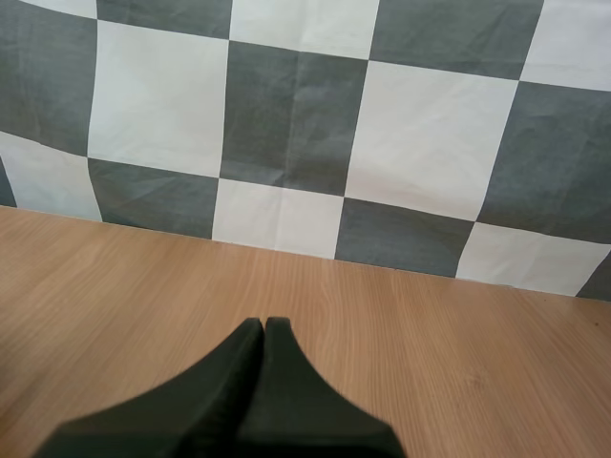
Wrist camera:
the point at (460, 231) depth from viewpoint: 44 cm
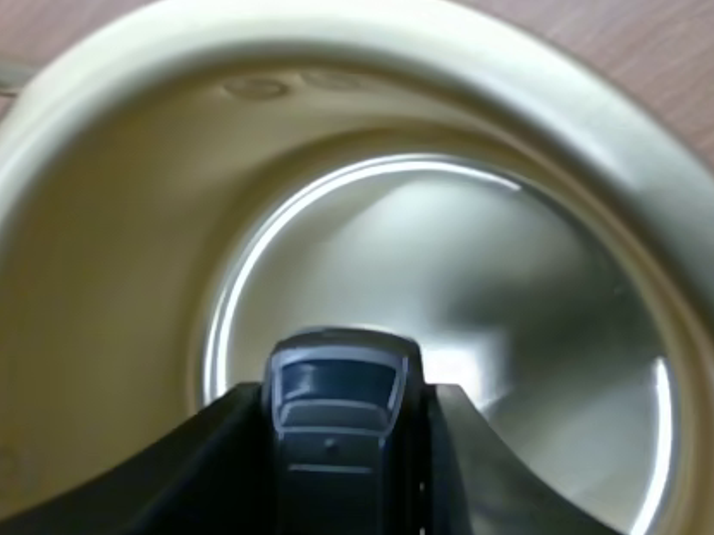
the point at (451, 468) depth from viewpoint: 8 cm
